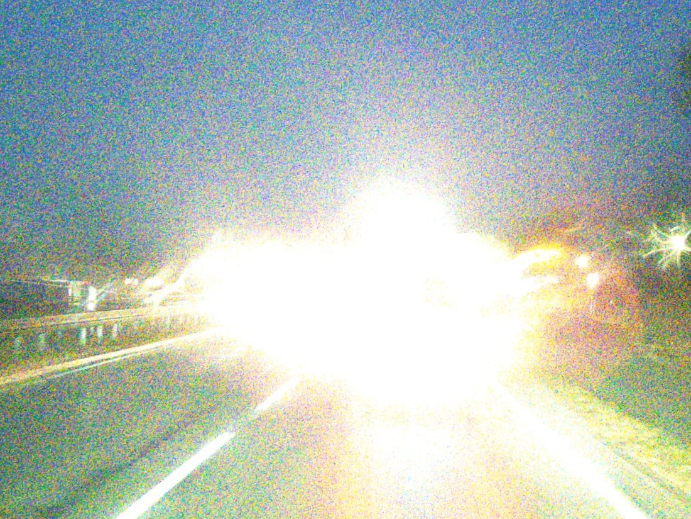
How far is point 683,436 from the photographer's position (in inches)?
385

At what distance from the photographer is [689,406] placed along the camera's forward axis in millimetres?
12059

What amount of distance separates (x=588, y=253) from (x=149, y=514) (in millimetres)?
63776

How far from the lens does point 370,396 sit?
11.8m

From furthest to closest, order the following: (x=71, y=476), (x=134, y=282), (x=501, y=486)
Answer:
(x=134, y=282) → (x=71, y=476) → (x=501, y=486)

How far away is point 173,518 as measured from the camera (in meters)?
6.91

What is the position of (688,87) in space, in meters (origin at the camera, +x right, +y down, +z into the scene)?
(9.41, -4.51, 27.40)

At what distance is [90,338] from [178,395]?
902 centimetres

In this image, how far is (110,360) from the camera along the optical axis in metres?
20.3

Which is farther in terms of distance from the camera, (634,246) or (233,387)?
(634,246)

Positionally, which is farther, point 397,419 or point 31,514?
point 397,419

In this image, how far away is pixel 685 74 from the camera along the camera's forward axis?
29712 mm

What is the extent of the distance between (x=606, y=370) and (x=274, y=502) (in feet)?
36.1

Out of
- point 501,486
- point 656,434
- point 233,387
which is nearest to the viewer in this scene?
point 501,486

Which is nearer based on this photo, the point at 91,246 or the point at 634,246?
the point at 91,246

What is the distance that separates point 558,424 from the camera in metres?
11.4

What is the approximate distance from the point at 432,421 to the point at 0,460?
4795 mm

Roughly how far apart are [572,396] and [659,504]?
578cm

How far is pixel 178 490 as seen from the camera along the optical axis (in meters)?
7.91

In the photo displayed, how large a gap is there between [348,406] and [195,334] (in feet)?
60.8

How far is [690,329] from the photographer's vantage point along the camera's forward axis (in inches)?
1220

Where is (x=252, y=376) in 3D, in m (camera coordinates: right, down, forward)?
(-1.56, 1.86, 17.11)

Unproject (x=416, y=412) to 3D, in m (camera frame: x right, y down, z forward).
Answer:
(0.84, 1.70, 11.81)
